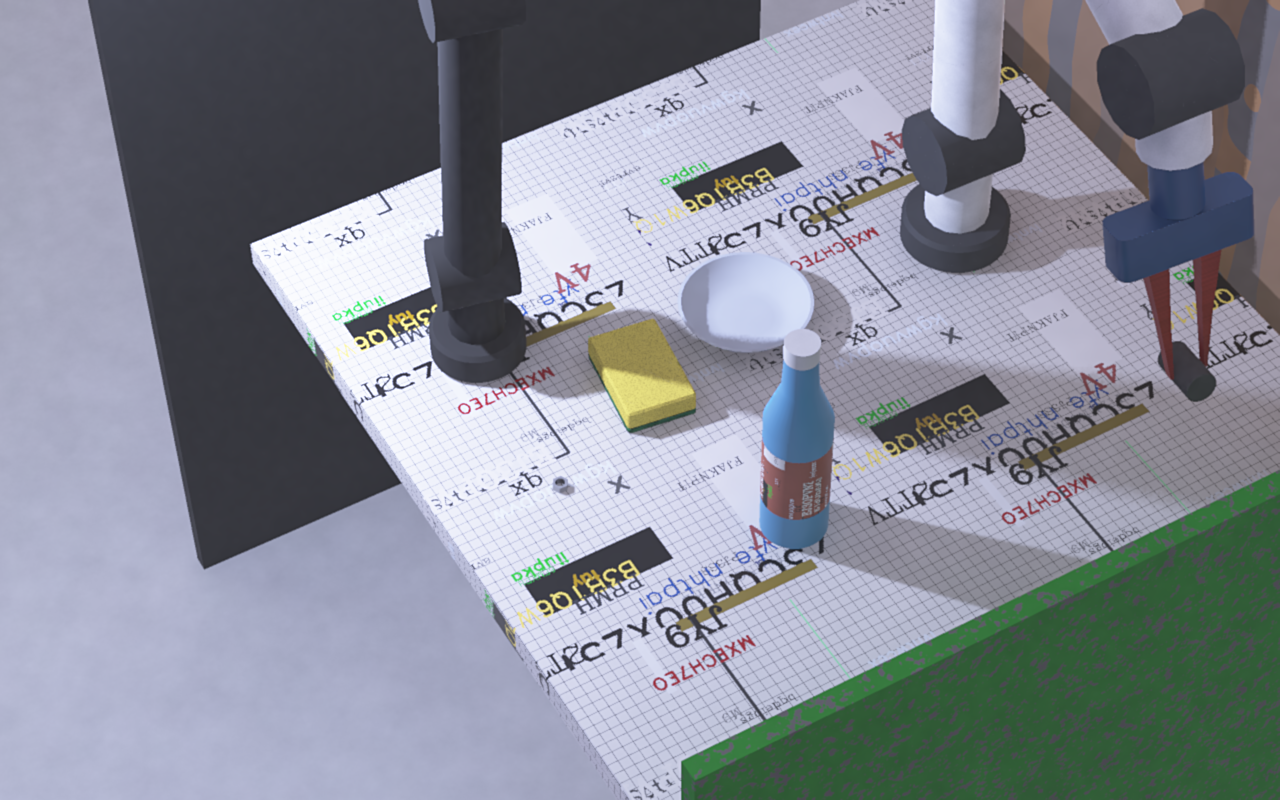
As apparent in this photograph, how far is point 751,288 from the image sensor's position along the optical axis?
2747 millimetres

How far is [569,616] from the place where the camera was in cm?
250.7

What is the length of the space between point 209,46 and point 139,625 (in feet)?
2.74

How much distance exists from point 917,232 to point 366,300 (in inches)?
20.20

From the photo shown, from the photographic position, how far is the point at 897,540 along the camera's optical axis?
255.7cm

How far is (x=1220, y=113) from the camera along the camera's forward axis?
8.973ft

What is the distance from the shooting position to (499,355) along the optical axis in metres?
2.66

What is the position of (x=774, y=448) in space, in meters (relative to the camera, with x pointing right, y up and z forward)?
(0.111, -0.040, 2.464)

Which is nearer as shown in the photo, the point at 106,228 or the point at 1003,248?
the point at 1003,248

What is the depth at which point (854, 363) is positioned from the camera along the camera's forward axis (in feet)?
8.83

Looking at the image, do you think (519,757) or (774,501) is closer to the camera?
(774,501)

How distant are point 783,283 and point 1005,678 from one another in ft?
1.82

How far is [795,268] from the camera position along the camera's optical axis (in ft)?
8.97

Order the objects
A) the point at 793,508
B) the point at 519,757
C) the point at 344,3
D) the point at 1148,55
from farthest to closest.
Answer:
the point at 519,757 → the point at 344,3 → the point at 793,508 → the point at 1148,55

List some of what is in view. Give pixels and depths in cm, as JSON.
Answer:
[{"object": "bottle", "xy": [797, 449], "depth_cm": 245.2}, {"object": "cylinder", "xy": [1190, 373], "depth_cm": 245.9}]

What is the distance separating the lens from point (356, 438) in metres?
3.62

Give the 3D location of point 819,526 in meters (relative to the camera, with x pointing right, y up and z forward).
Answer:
(0.153, -0.108, 2.542)

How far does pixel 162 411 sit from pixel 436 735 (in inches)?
24.63
